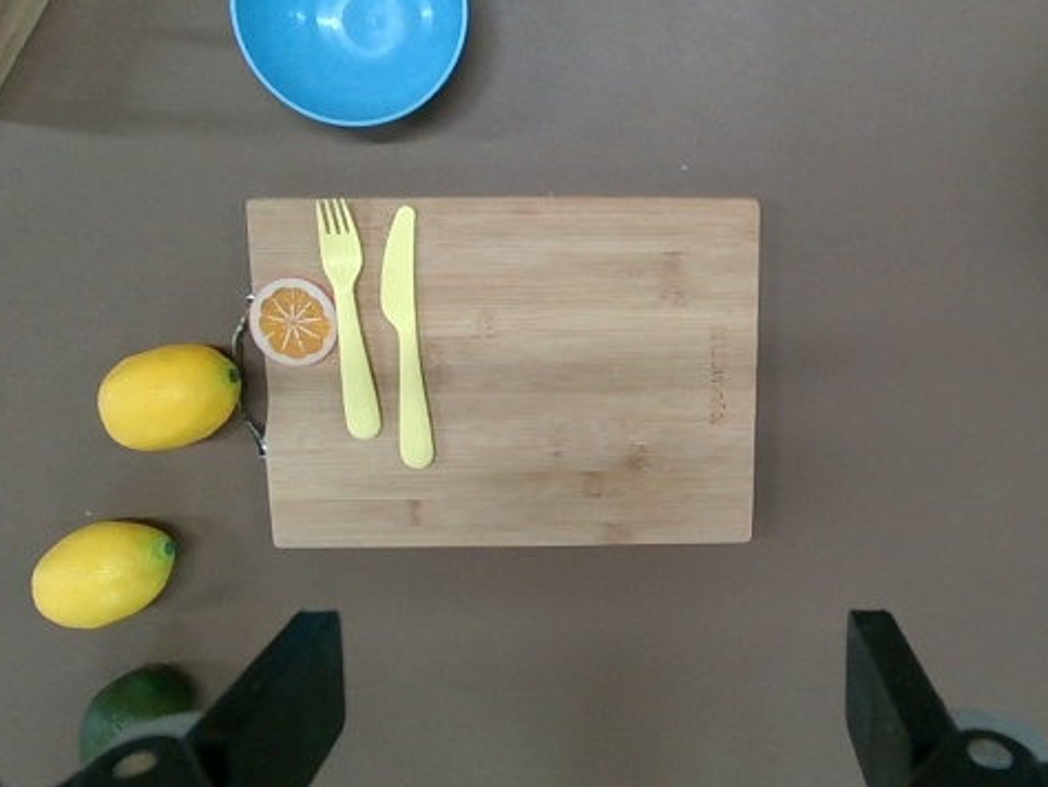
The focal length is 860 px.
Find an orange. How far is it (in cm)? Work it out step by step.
Position in the image: (292, 312)
Opposite edges: (250, 322), (334, 322)
Apparent size = 334 - 250 = 84 px
True size ≈ 5.5 cm
Distance from the camera = focal length × true size / apparent size = 860 × 5.5 / 84 = 56.3 cm
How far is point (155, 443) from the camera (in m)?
0.531
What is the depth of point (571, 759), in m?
0.631
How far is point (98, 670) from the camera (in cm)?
60.5
